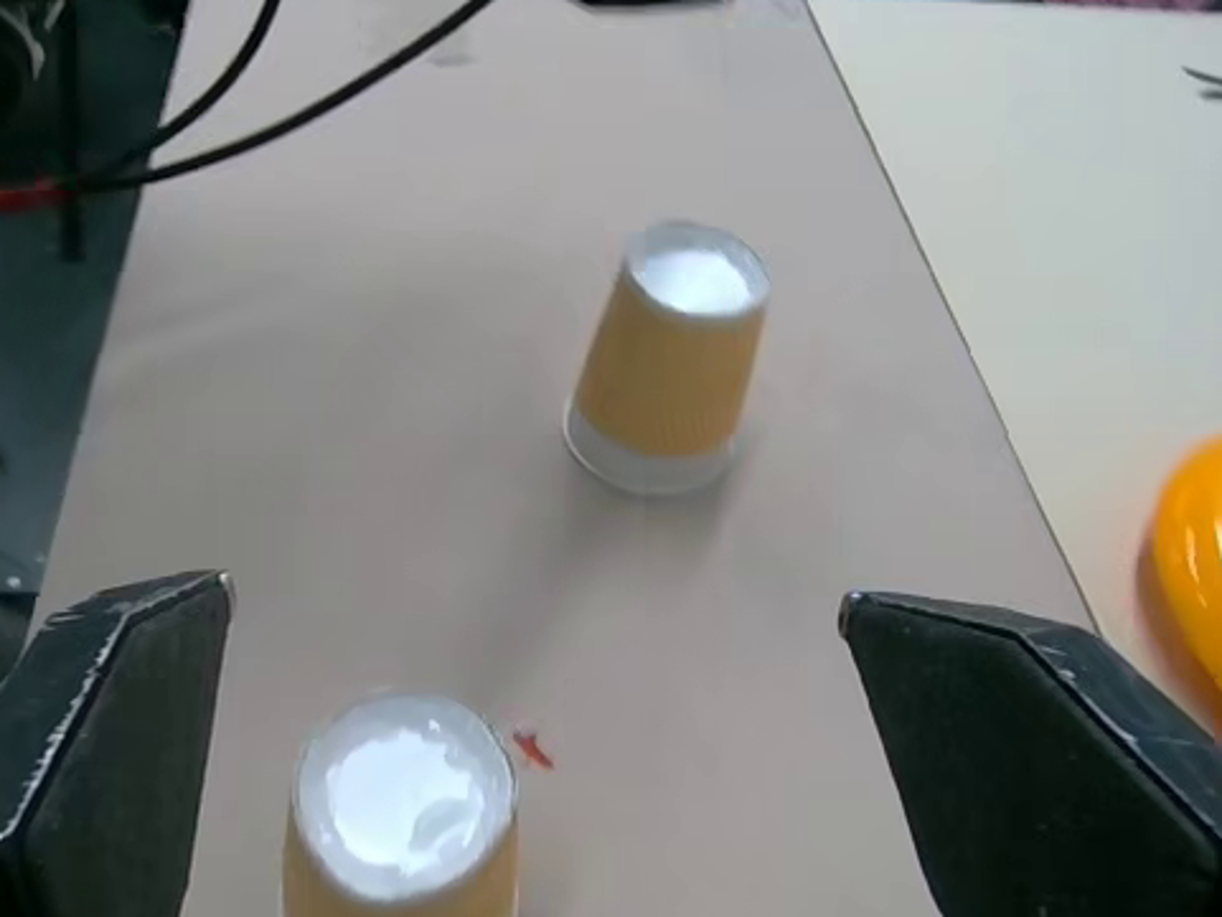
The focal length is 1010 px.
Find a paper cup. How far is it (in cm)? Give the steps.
Position in the image: (654, 410)
Endpoints: (637, 490), (696, 227)
Span in pixels = sqrt((696 - 637)^2 + (490 - 227)^2) = 270 px
Actual span ≈ 10.0 cm
Distance from the camera = focal length * actual span / span in pixels = 1010 * 10.0 / 270 = 37.4 cm
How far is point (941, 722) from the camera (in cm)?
8.6
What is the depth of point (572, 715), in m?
0.34
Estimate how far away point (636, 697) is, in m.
0.34
